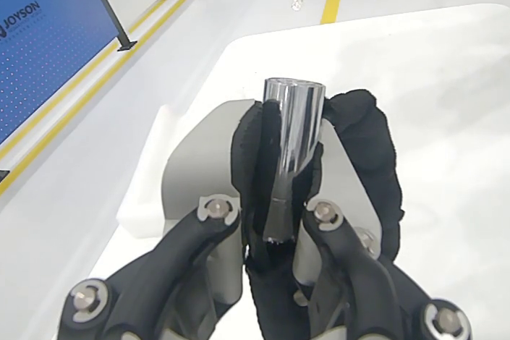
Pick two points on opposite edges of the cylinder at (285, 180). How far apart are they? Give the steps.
Real size ≈ 5.1 cm
Endpoints: (279, 242), (295, 79)
Size in pixels = √((295 - 279)² + (242 - 79)²) = 164 px
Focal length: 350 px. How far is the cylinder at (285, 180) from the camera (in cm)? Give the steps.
Depth = focal length × real size / size in pixels = 350 × 5.1 / 164 = 10.9 cm
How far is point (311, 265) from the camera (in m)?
0.09
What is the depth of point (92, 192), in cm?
159.2
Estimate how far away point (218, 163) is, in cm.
9.3
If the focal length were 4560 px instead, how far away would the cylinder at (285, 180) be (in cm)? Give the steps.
Depth = focal length × real size / size in pixels = 4560 × 5.1 / 164 = 141.8 cm
